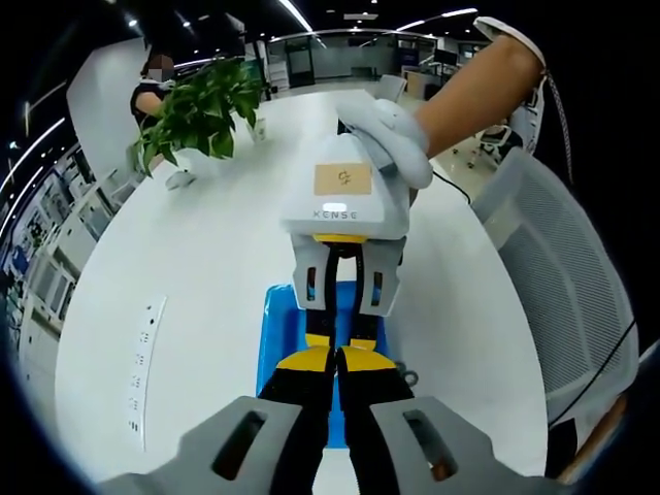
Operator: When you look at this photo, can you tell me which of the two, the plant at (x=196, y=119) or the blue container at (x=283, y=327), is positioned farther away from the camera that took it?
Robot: the plant
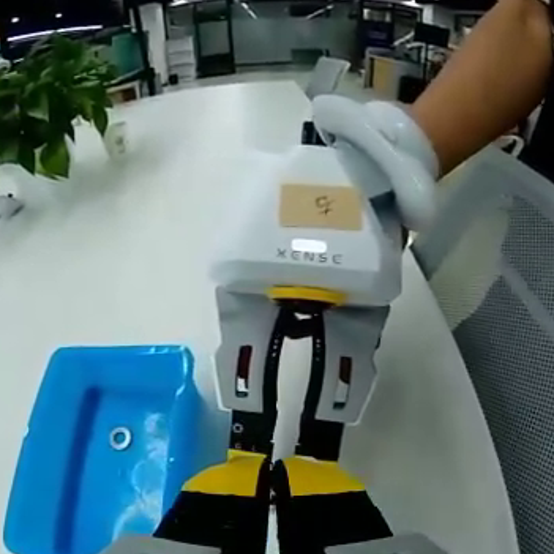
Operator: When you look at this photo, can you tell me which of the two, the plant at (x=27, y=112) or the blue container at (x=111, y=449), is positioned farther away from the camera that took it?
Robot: the plant
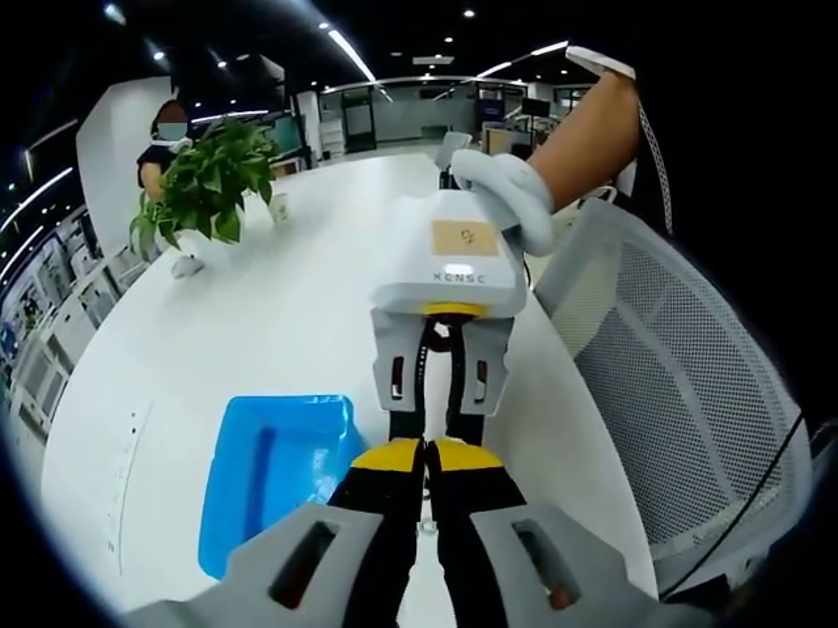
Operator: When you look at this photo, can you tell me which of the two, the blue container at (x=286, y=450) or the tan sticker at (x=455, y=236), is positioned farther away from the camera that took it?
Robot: the blue container
